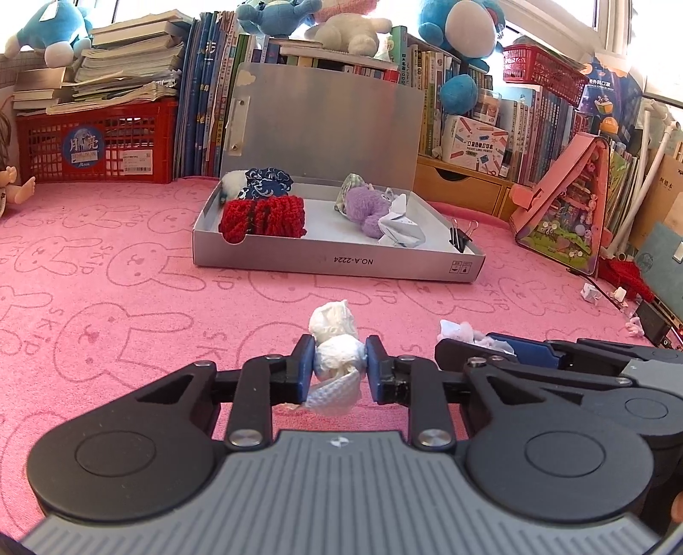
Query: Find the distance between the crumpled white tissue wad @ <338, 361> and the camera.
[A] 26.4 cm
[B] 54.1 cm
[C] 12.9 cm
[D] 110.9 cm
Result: [C]
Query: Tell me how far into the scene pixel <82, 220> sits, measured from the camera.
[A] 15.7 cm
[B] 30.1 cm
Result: [B]
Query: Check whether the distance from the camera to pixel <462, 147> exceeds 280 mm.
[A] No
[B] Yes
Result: [B]
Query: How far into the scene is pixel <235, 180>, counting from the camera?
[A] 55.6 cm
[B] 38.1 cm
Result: [B]
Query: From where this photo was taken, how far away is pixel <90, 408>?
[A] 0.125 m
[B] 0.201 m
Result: [A]
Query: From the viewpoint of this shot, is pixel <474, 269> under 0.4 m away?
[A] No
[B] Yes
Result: [B]
